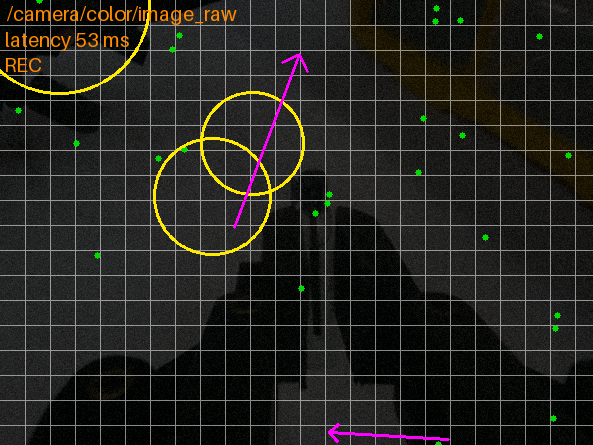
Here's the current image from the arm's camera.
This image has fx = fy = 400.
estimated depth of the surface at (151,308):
22.7 cm
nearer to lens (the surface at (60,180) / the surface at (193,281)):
the surface at (193,281)
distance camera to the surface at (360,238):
8.6 cm
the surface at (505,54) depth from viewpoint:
26.5 cm
